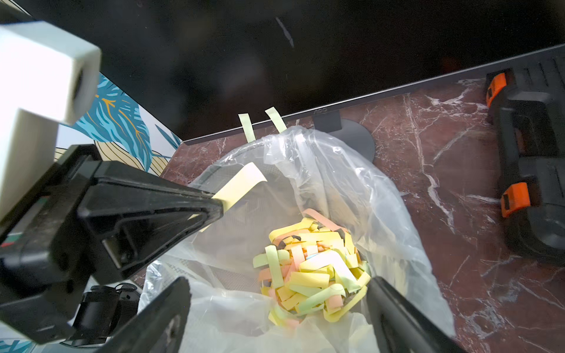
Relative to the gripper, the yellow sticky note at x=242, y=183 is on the left.
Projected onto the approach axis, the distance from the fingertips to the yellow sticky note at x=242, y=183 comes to 0.071 meters.
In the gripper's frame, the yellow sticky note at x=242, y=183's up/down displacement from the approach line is 0.013 meters up.
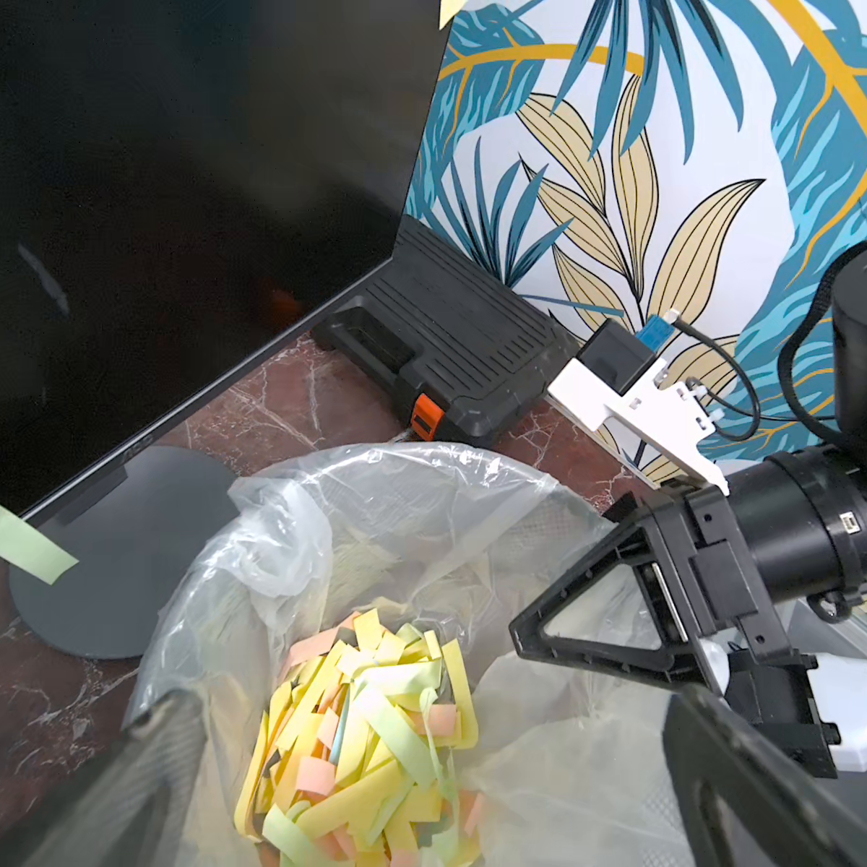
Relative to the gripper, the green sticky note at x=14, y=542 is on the left.
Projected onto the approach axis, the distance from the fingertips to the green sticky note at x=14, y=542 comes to 0.153 meters.
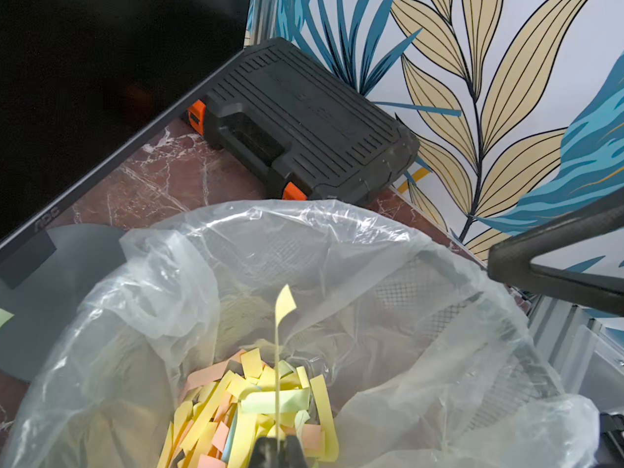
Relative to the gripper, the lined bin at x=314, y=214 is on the right.
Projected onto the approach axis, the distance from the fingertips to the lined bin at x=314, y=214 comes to 0.112 meters.
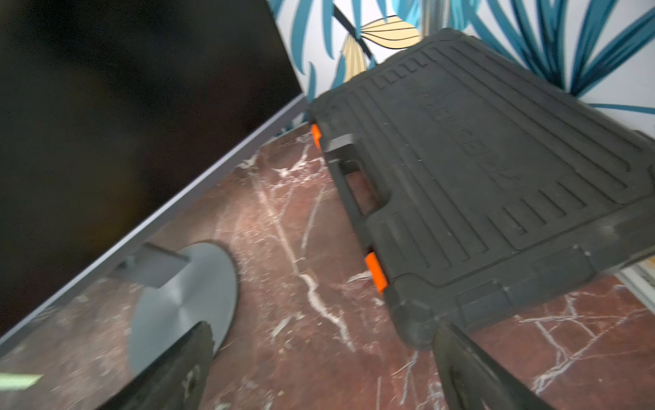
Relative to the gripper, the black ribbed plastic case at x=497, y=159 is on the right.
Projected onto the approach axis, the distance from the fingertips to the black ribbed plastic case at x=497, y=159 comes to 0.173 meters.
